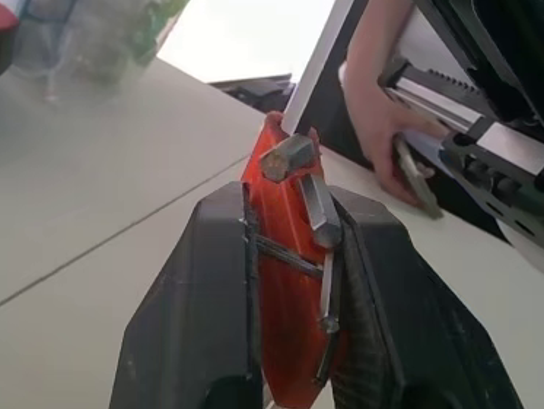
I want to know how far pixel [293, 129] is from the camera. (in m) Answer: ~0.092m.
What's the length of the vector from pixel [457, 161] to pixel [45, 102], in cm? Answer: ~43.4cm.
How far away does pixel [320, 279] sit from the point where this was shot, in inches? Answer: ~3.1in.
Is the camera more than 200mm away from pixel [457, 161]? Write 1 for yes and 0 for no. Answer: 0
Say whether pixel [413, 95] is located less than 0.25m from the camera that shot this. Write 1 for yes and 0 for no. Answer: 1
